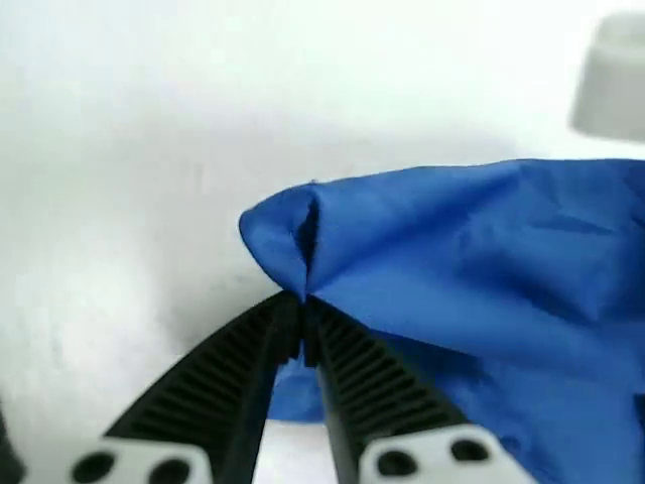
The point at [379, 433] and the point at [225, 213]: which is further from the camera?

the point at [225, 213]

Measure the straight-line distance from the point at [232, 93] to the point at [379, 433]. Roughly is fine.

22cm

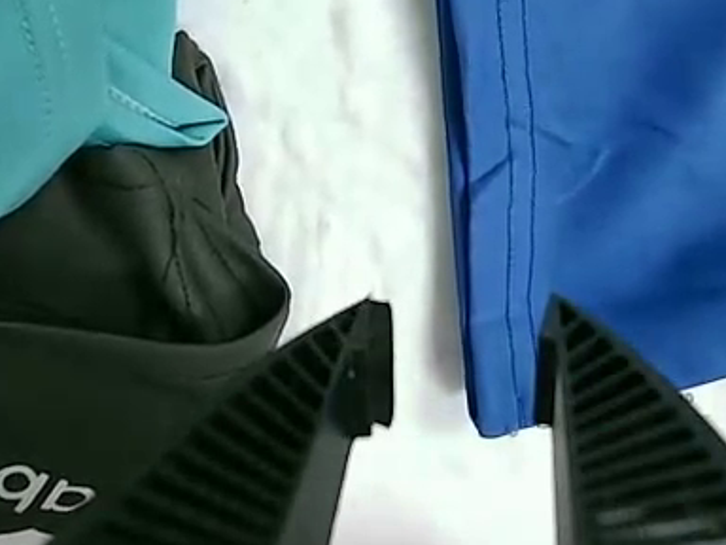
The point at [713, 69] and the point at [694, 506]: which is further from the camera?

the point at [713, 69]

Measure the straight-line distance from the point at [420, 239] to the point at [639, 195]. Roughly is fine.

7cm

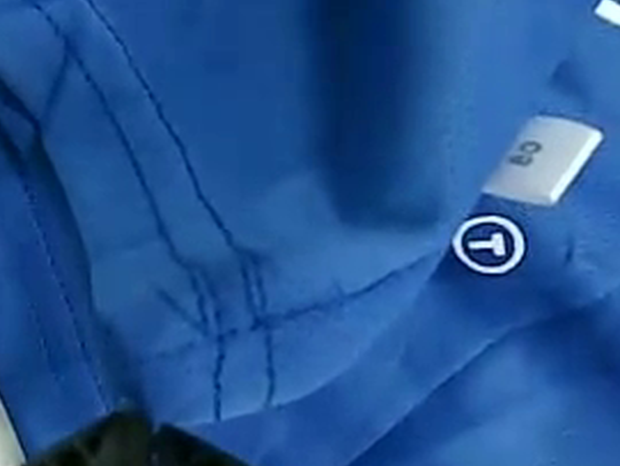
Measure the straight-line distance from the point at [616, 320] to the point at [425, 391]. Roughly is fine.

4cm

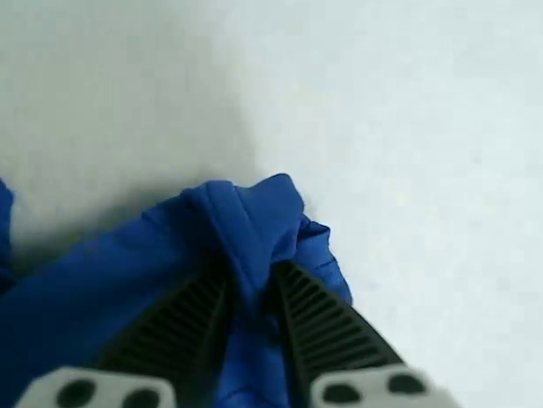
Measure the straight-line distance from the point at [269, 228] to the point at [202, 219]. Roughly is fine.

2cm

